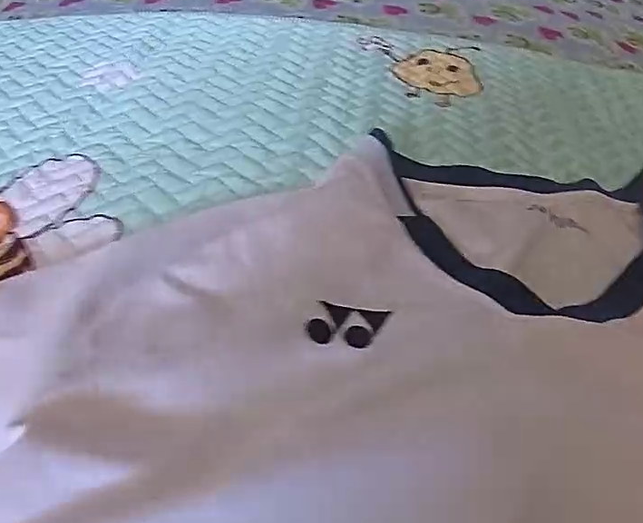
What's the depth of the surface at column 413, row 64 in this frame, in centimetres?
approx. 55.5 cm
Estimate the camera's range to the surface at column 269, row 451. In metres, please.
approx. 0.227 m
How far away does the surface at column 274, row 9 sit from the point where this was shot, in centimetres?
approx. 68.5 cm
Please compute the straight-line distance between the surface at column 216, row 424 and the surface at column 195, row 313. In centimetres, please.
approx. 6.2 cm
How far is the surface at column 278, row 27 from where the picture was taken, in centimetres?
approx. 60.8 cm
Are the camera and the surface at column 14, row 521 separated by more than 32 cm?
no
